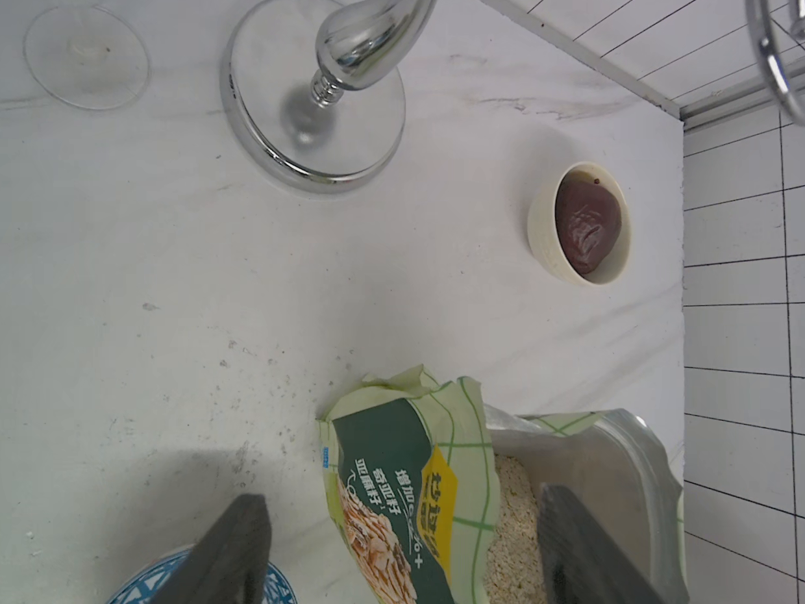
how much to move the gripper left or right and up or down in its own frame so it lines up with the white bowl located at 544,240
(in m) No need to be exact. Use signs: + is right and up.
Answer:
(0.14, -0.07)
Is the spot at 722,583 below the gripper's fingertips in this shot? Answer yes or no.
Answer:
yes
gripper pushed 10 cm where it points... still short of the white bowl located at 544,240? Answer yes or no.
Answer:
yes
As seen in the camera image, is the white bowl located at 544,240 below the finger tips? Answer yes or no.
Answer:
no
